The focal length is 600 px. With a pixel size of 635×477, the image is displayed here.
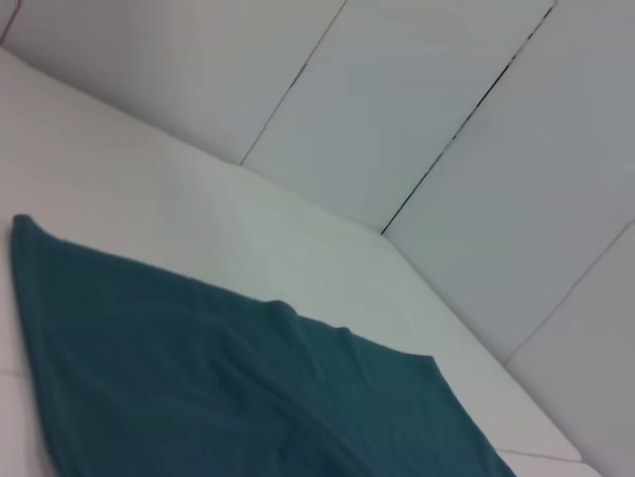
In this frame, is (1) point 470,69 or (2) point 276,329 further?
(1) point 470,69

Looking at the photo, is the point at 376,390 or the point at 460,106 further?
the point at 460,106

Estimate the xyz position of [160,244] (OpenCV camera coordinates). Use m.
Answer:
(-0.149, 0.002, 0.597)

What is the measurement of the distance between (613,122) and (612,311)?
1.029 feet

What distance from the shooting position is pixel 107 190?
0.630 metres

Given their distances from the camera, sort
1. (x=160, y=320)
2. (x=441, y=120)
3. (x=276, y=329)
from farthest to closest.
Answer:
1. (x=441, y=120)
2. (x=276, y=329)
3. (x=160, y=320)

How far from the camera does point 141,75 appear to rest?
0.881 meters

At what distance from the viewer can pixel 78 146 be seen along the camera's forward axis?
682mm

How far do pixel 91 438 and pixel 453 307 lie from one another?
86.0 centimetres

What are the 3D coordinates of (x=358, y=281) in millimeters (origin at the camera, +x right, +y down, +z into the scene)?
(71, 59, 903)

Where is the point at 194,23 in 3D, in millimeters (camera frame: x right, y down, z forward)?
(-167, -314, 871)

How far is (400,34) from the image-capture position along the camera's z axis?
1029mm

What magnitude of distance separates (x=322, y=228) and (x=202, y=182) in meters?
0.259

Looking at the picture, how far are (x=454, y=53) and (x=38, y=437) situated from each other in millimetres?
983

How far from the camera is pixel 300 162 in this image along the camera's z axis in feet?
3.568

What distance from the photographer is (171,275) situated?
555 millimetres

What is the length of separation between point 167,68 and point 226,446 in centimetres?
64.2

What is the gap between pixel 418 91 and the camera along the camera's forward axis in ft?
3.651

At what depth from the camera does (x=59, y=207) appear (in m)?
0.539

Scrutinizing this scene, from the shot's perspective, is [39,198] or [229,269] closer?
[39,198]

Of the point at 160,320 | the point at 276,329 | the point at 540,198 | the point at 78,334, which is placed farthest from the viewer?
the point at 540,198

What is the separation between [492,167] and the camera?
1136 millimetres

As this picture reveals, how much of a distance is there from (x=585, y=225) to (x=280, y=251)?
0.521m
